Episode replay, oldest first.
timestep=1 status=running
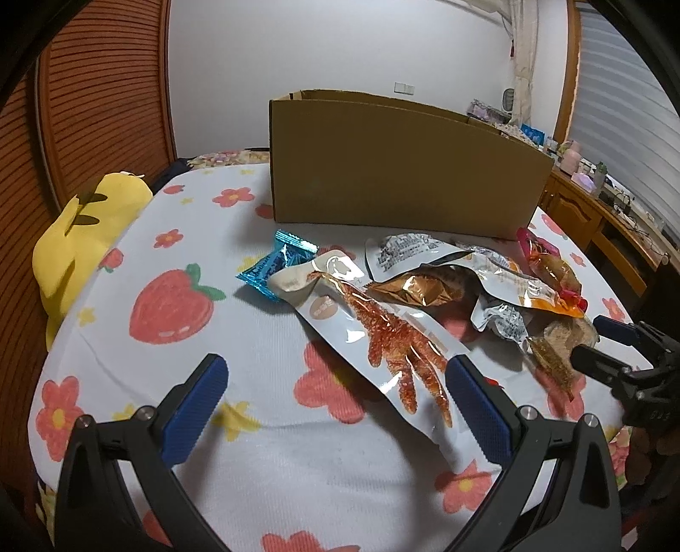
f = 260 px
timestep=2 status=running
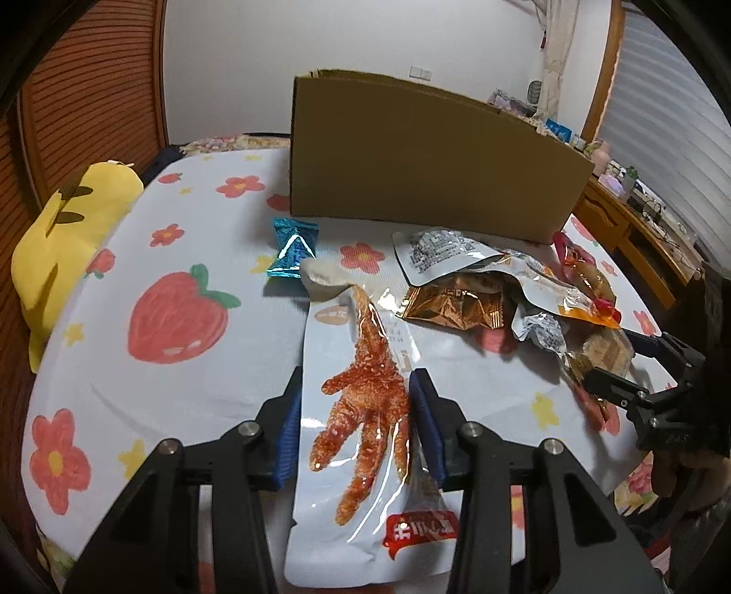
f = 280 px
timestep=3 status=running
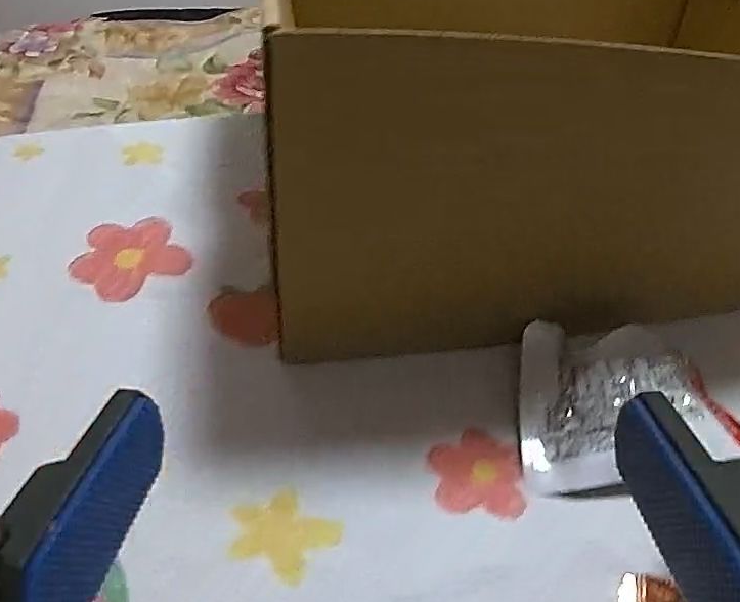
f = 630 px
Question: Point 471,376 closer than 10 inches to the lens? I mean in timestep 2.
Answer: Yes.

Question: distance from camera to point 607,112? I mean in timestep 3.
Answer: 6.5 inches.

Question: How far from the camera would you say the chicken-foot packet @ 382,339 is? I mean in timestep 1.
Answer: 5.8 inches.

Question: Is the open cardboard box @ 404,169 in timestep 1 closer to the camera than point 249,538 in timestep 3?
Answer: No.

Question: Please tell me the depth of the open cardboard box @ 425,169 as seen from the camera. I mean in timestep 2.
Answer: 8.2 inches.

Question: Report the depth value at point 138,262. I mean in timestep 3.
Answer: 10.2 inches.

